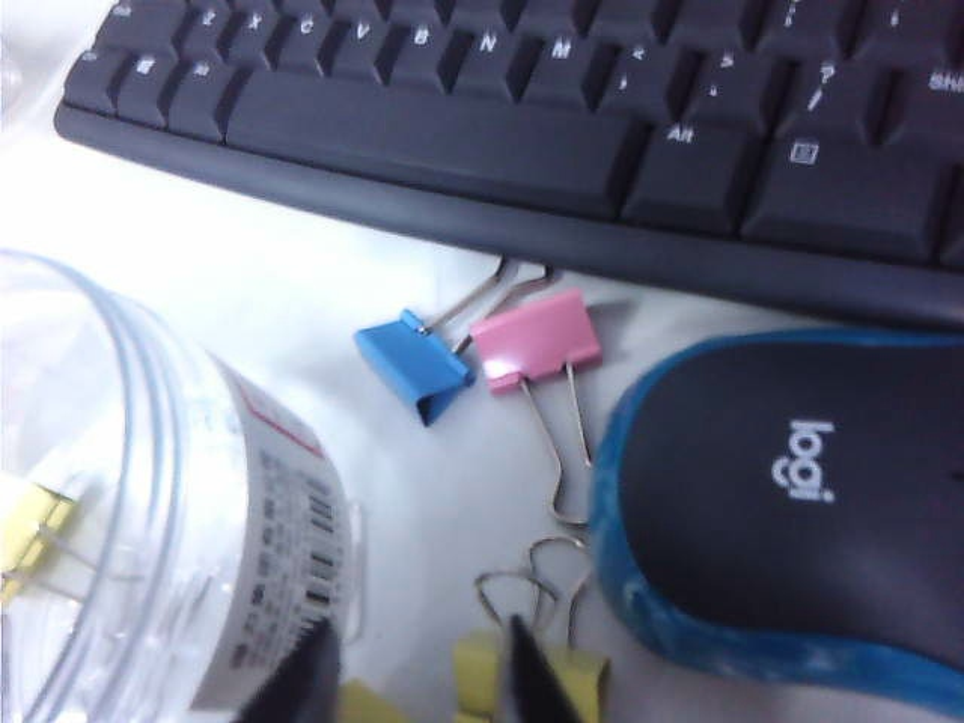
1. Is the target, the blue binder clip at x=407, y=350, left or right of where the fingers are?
Pretty sure it's left.
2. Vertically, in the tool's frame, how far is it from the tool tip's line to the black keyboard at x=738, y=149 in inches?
Just 1.8 inches up.
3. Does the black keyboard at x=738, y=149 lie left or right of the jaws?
The answer is right.
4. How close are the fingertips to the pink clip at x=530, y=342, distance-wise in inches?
About 2.7 inches from the pink clip at x=530, y=342.
